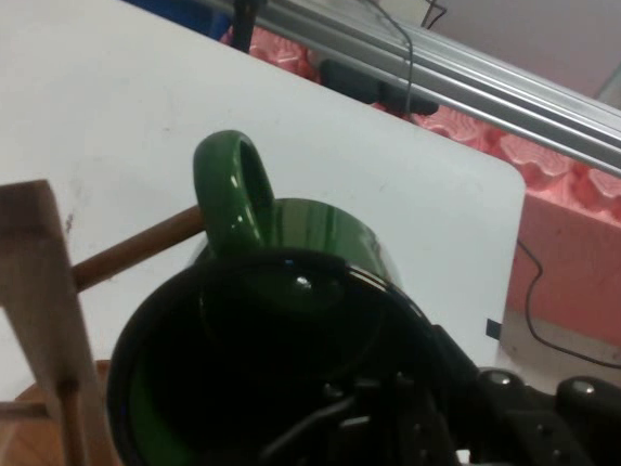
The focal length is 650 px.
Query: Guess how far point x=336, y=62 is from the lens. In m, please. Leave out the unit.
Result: 0.906
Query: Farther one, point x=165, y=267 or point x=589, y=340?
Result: point x=589, y=340
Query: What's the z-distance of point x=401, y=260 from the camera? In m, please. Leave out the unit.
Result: 0.602
